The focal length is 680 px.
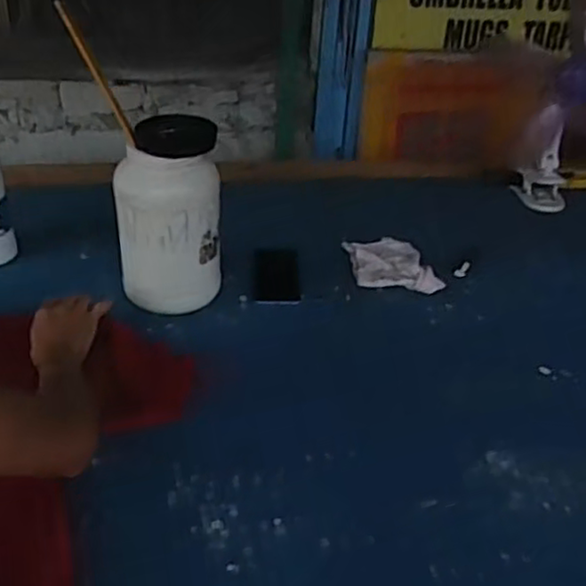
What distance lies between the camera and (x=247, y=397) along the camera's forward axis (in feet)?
2.931

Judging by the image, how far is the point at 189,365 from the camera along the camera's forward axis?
936 mm

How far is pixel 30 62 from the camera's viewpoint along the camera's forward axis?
1.561 meters

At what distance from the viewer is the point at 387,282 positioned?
1.158 m

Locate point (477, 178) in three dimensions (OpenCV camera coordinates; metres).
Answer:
(0.410, -0.255, 1.516)

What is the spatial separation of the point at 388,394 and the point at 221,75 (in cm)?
102.7

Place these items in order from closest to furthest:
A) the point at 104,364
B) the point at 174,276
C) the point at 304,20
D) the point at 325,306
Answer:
the point at 104,364, the point at 174,276, the point at 325,306, the point at 304,20

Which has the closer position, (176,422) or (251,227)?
(176,422)

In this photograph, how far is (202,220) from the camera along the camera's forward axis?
3.201ft

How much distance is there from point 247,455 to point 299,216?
0.548 metres

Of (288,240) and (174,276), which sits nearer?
(174,276)

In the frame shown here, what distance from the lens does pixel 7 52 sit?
5.110ft

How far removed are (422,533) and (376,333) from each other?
1.100 feet

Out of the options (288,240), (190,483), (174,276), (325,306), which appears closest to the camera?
(190,483)

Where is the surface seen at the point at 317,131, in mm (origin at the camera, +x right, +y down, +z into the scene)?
(61, -413, 1726)

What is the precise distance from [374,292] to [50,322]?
50.9 centimetres

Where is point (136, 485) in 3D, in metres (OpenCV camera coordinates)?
(-0.176, 0.215, 0.763)

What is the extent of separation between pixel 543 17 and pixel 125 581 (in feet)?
5.022

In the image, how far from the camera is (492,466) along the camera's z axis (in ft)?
2.738

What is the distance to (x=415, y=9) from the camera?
1569 mm

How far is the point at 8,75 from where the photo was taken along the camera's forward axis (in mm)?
1552

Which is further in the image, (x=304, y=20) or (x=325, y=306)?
(x=304, y=20)

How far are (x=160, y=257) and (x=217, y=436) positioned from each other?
0.287m
